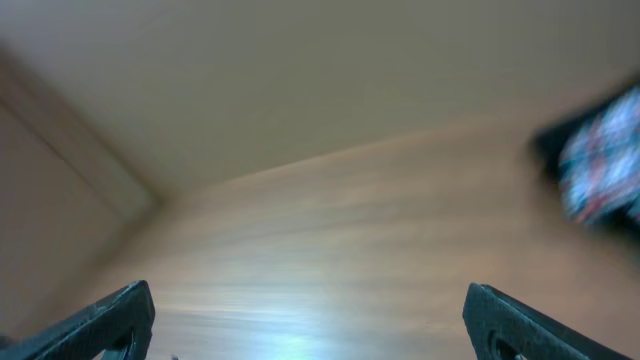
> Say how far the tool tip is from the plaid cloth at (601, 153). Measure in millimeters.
315 millimeters
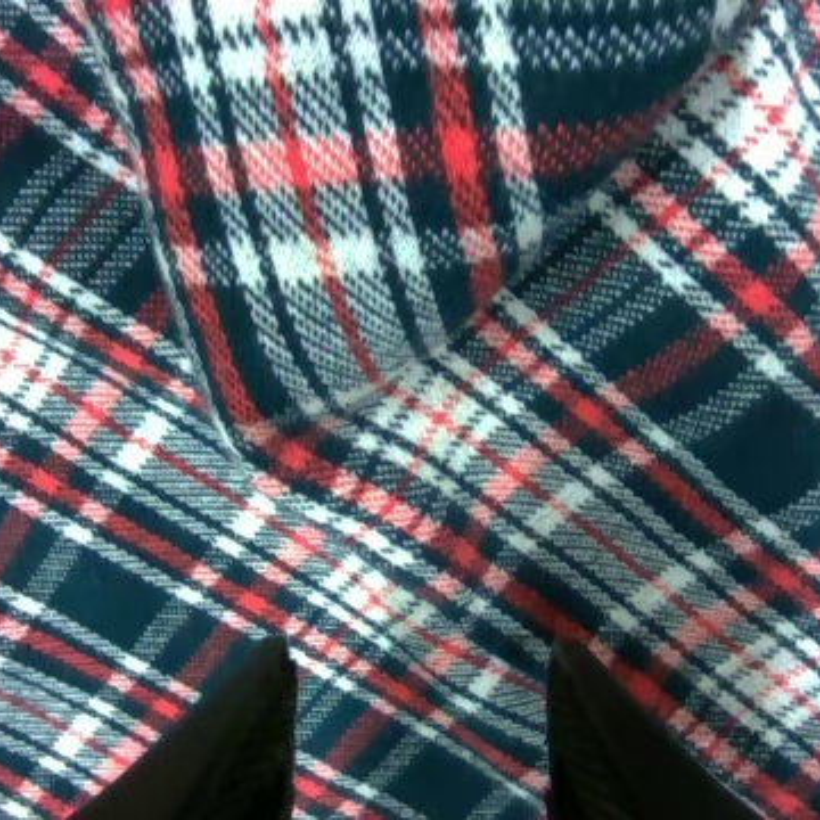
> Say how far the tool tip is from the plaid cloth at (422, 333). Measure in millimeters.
45 millimeters
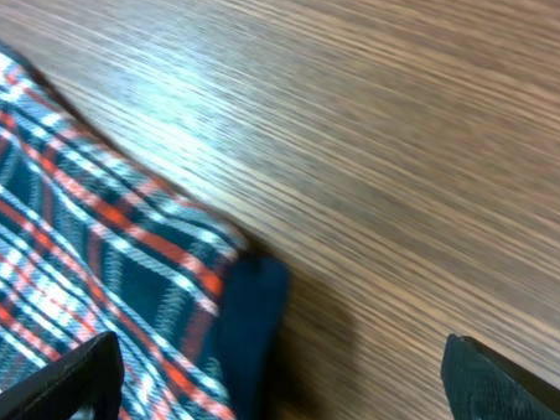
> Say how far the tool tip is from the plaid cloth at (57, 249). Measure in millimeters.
122 millimeters
